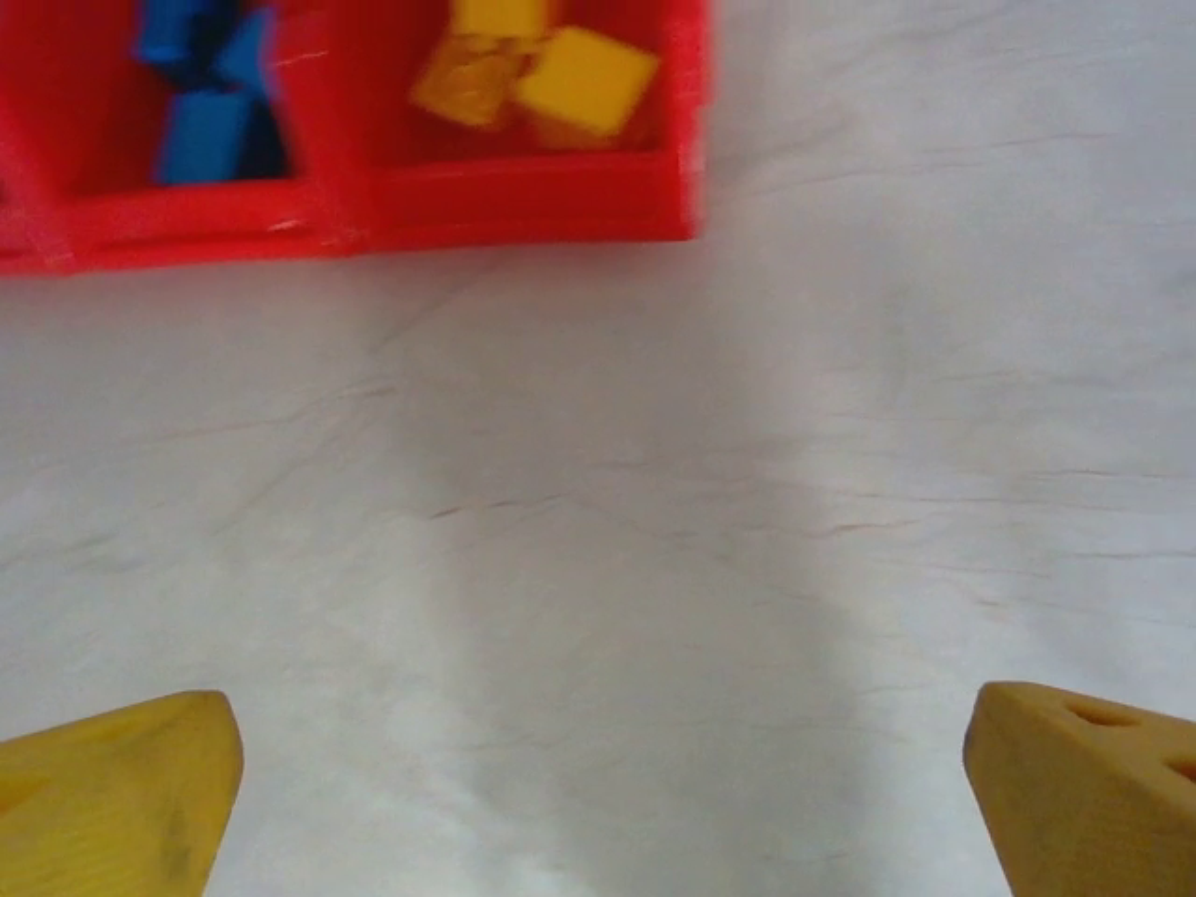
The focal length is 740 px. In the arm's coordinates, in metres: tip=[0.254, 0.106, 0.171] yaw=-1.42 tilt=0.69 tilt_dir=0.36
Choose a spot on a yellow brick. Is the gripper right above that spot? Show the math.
Yellow brick: at (587, 85)
Going straight down, the gripper lands at: (680, 653)
Offset right in the image ~ -0.021 m
Offset up in the image ~ 0.191 m
Image right, in the arm's axes = (cos(yaw), sin(yaw)) = (cos(-1.42), sin(-1.42)) = (0.150, -0.989)
Image up, in the arm's axes = (-sin(yaw), cos(yaw)) = (0.989, 0.150)
Move = offset right * image right + offset up * image up = -0.021 * (0.150, -0.989) + 0.191 * (0.989, 0.150) = (0.186, 0.049) m
New position = tip + move = (0.254, 0.106) + (0.186, 0.049) = (0.440, 0.155) m
Distance to move = sqrt(0.186**2 + 0.049**2) = 0.192 m
Lined up (within 0.02 m)? 0.192 >= 0.02, so no
